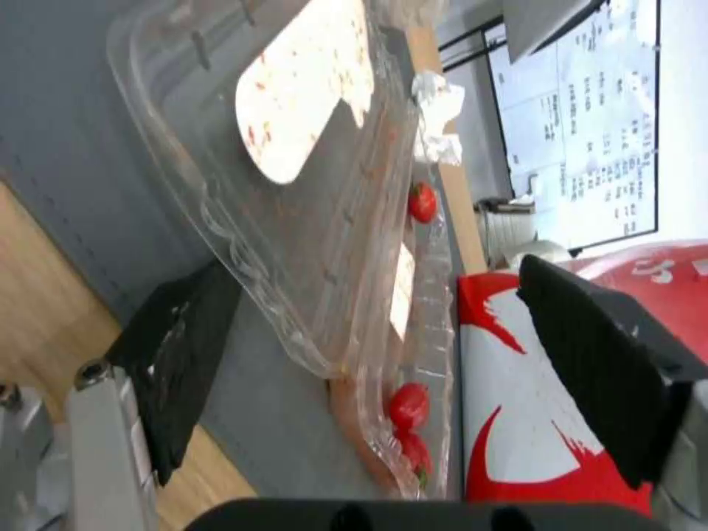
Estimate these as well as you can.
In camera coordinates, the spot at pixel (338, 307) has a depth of 0.169 meters.
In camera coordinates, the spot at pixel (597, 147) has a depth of 2.631 meters.
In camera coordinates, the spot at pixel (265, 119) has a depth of 0.133 meters.
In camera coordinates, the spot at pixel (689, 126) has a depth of 2.359 meters.
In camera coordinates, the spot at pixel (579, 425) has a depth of 0.294 meters.
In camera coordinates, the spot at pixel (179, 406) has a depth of 0.080 meters.
